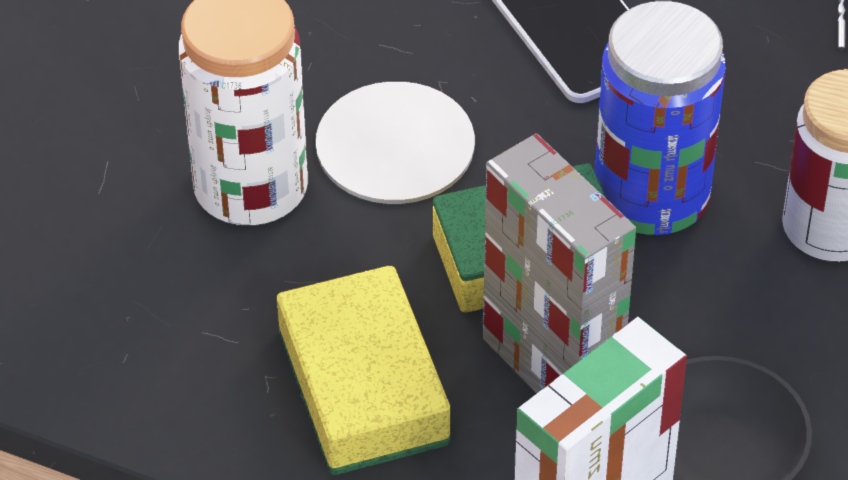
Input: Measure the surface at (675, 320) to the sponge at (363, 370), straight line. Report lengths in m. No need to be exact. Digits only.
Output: 0.2
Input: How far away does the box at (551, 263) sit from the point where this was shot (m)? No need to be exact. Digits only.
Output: 1.5
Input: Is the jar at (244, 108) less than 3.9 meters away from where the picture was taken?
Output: Yes
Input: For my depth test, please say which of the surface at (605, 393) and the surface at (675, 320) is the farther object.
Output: surface at (675, 320)
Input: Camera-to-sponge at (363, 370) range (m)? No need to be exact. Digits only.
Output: 1.6
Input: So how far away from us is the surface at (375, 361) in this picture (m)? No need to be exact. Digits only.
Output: 1.6
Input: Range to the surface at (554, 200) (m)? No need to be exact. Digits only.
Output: 1.5
